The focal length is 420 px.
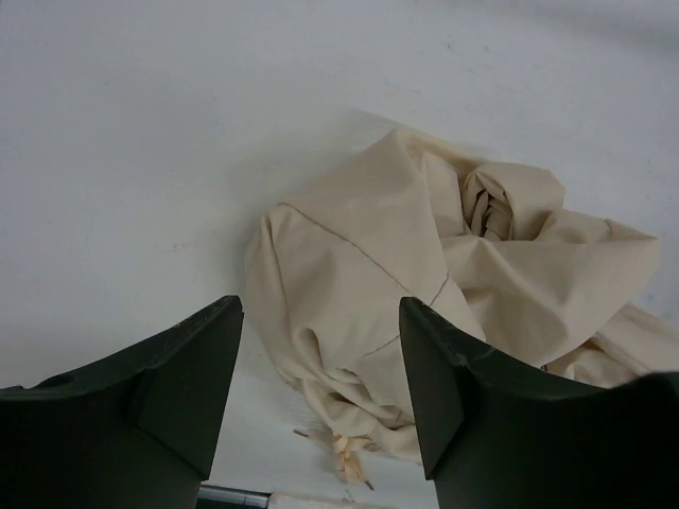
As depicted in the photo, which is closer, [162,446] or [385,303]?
[162,446]

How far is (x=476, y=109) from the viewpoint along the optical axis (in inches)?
17.49

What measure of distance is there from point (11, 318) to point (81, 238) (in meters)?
0.09

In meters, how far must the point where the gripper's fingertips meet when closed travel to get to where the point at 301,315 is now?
0.13

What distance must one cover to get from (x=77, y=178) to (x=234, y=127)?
0.15 meters

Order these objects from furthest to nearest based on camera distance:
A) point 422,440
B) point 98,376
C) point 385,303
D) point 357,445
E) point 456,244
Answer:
point 357,445
point 456,244
point 385,303
point 422,440
point 98,376

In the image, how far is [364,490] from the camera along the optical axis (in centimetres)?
40.6

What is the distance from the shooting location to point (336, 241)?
0.28 metres

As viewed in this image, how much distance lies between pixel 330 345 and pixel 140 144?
0.868ft

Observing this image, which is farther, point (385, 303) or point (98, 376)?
point (385, 303)

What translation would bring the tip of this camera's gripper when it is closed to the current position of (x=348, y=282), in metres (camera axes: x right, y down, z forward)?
(0.010, -0.002, 0.124)

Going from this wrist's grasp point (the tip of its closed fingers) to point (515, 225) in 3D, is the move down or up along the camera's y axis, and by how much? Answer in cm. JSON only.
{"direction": "up", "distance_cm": 4.6}

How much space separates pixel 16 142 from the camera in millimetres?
364

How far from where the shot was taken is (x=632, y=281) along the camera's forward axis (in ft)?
0.96

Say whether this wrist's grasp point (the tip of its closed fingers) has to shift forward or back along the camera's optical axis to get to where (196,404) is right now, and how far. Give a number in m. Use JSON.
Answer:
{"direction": "back", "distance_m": 0.047}

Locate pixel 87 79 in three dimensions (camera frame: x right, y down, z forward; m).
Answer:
(-0.234, -0.167, 0.377)

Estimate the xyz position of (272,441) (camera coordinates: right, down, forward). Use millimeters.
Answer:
(-67, 172, 392)

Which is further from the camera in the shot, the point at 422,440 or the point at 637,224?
the point at 637,224

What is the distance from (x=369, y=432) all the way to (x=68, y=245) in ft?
1.02

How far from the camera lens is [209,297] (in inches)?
15.27

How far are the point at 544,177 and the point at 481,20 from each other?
20.6cm

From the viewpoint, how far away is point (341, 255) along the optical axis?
10.99 inches

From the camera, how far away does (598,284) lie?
0.29m

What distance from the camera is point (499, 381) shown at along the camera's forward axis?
0.241ft

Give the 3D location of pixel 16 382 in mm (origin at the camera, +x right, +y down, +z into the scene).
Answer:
(-283, 106, 356)

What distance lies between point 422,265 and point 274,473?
25.8 centimetres

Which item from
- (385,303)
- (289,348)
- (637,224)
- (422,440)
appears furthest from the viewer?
(637,224)
